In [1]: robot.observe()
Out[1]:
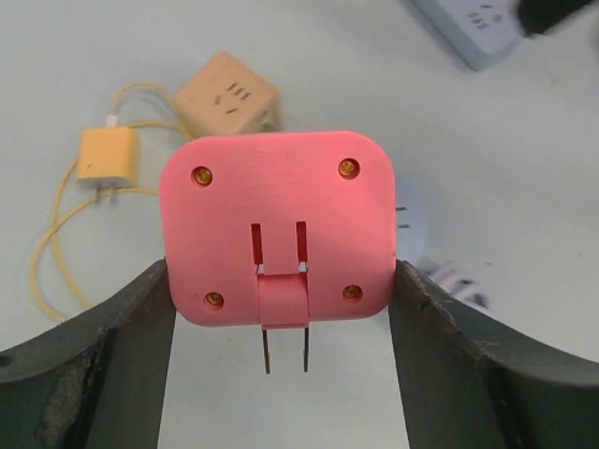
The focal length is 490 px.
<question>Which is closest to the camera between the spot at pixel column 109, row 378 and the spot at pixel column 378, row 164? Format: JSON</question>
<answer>{"result": "spot at pixel column 109, row 378"}</answer>
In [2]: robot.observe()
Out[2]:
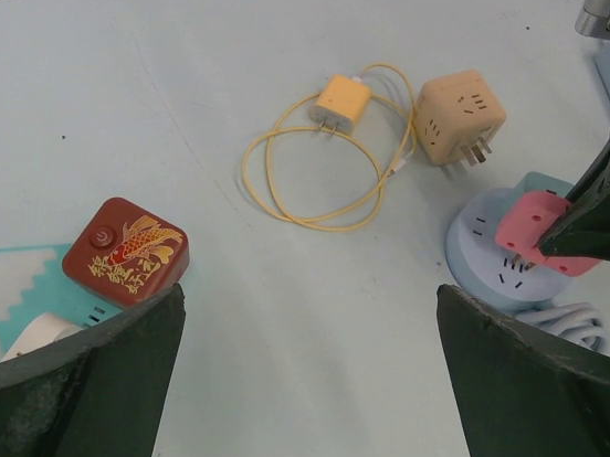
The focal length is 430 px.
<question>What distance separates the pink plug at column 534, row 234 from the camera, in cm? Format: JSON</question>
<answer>{"result_cm": 28.8}</answer>
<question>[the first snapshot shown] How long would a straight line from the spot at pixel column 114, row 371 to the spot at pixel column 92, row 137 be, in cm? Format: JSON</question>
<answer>{"result_cm": 31.8}</answer>
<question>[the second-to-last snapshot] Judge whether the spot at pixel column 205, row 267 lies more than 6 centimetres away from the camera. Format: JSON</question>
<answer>{"result": true}</answer>
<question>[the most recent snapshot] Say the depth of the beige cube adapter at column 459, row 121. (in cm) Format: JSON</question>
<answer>{"result_cm": 35.5}</answer>
